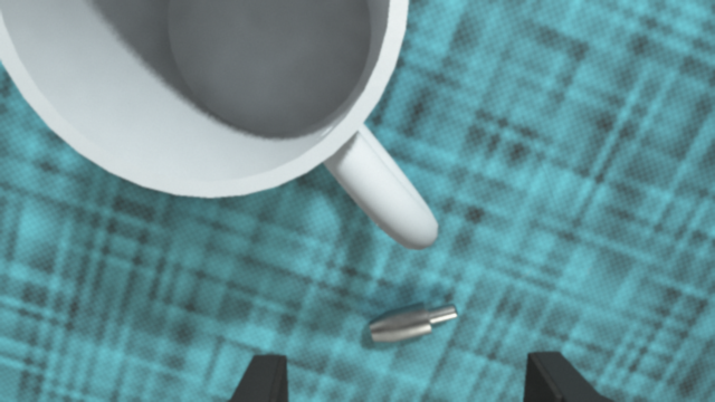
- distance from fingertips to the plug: 4.0 centimetres
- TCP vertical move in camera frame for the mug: Up
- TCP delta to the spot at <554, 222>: Right by 5.9 centimetres, then up by 3.1 centimetres, then forward by 5.1 centimetres
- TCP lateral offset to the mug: Left by 5.7 centimetres
